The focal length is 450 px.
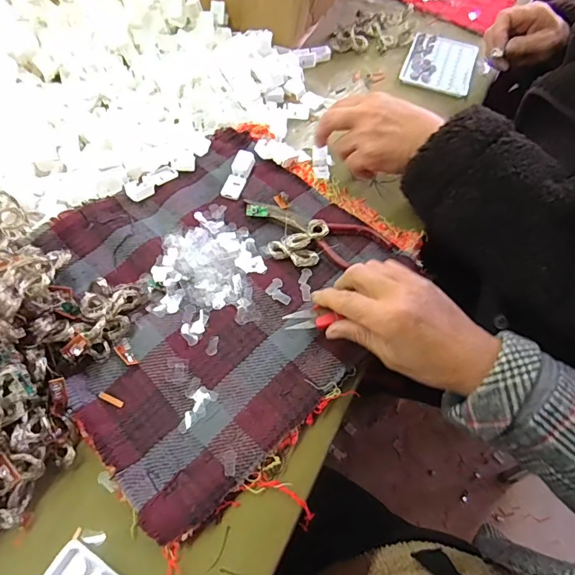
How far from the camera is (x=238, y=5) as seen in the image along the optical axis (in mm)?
597

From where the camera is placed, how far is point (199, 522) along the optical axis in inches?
12.51

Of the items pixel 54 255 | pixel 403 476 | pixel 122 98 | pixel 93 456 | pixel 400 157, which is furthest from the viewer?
pixel 403 476

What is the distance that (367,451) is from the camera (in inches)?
43.18

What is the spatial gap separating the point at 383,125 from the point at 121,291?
29.2cm

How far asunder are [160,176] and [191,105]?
133 millimetres

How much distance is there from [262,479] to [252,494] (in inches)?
0.50

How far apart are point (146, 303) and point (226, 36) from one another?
0.40 meters

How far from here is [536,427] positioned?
1.045 ft

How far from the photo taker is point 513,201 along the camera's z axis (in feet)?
1.27

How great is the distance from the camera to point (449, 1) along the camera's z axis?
745 mm

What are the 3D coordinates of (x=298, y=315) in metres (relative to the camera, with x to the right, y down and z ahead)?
(0.010, 0.024, 0.382)

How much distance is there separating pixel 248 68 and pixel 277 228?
246 millimetres

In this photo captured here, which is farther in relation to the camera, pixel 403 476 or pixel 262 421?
pixel 403 476

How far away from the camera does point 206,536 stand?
0.32m

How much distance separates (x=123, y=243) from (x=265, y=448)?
0.757ft

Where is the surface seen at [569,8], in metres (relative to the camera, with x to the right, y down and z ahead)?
(0.352, -0.348, 0.564)

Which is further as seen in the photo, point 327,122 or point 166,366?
point 327,122

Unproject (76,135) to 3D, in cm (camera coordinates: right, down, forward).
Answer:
(-23.7, -17.1, 50.6)

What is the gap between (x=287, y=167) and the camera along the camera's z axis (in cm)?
49.7

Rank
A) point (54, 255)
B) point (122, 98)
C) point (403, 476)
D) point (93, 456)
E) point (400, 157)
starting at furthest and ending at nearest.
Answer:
point (403, 476) → point (122, 98) → point (400, 157) → point (54, 255) → point (93, 456)

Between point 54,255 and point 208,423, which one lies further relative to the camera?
point 54,255

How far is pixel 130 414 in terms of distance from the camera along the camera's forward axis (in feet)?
1.14
